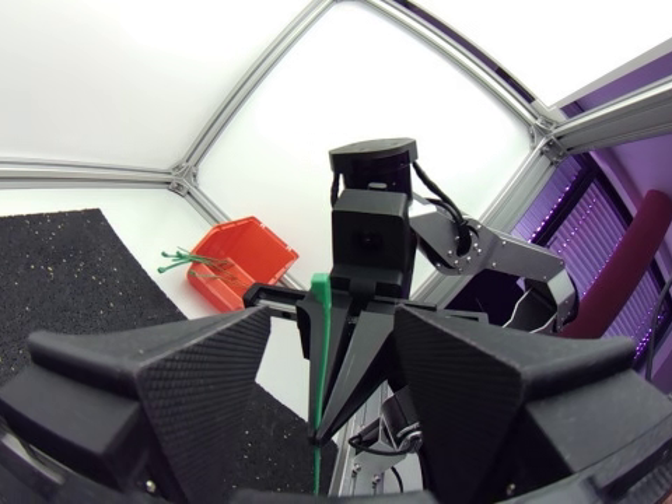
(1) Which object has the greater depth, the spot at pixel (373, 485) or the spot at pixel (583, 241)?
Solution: the spot at pixel (583, 241)
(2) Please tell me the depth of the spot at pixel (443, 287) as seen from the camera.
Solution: 748 mm
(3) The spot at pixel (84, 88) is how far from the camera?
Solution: 366 mm
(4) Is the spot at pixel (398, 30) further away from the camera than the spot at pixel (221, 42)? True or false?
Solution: true
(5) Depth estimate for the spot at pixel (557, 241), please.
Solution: 2236 mm
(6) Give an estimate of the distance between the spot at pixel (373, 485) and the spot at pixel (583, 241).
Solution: 2824 mm
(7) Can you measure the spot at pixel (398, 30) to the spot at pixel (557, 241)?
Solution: 2380 mm
